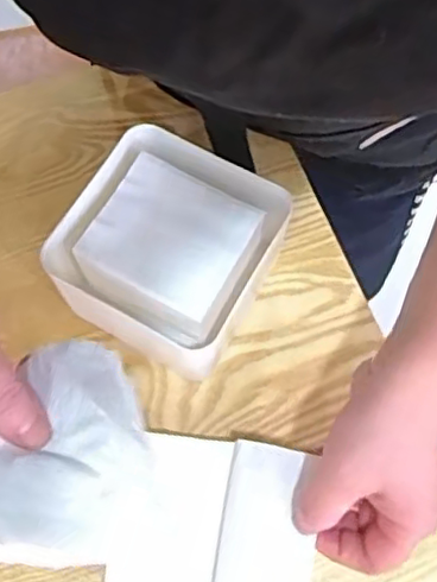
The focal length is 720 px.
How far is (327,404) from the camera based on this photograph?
1.671ft

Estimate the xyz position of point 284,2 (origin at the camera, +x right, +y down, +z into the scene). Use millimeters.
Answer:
(22, -97, 233)

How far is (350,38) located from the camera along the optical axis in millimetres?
248

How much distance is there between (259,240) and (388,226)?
60.7 cm

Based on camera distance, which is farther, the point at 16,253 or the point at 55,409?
the point at 16,253

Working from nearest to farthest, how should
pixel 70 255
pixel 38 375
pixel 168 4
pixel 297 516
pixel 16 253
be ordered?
1. pixel 168 4
2. pixel 38 375
3. pixel 297 516
4. pixel 70 255
5. pixel 16 253

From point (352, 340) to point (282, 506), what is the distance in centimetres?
14.1

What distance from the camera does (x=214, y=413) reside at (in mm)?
507

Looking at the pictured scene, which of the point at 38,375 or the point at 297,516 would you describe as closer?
the point at 38,375

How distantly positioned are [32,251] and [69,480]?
11.41 inches

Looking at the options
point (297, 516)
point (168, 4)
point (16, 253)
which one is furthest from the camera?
point (16, 253)

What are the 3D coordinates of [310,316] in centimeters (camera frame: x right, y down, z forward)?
(6.7, 1.7, 53.6)

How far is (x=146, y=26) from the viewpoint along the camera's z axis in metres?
0.279

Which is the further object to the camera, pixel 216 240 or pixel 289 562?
pixel 216 240

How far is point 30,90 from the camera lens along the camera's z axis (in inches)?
23.57

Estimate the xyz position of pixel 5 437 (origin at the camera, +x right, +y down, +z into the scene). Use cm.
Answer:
(-8.7, 5.8, 29.9)

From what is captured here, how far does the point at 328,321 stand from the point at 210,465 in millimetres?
137

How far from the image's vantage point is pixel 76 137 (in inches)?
23.09

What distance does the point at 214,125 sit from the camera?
485 mm

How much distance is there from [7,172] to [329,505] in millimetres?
349

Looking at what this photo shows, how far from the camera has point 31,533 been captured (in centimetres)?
25.7

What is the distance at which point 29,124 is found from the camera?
1.925ft

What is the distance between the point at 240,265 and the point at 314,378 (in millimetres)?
107
